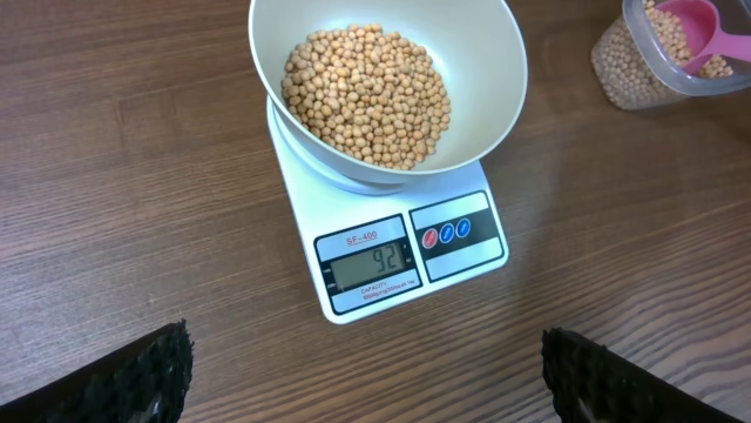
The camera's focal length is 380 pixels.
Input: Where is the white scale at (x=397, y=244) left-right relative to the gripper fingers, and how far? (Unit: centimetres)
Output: right by 1.5 cm
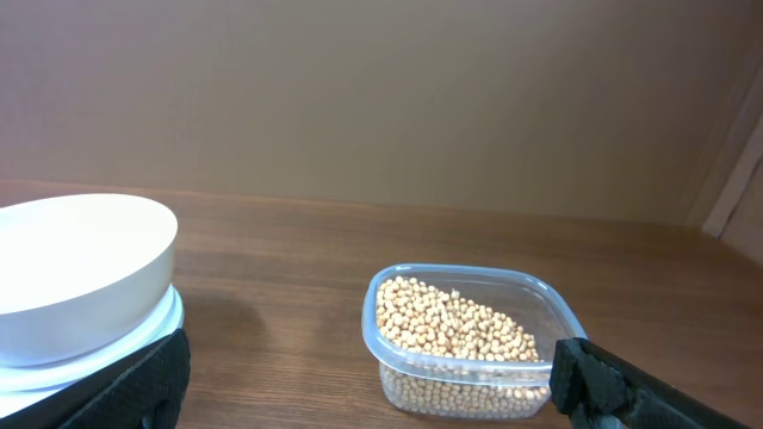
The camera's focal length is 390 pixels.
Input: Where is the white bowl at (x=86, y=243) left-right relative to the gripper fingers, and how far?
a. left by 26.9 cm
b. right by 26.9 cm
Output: a.
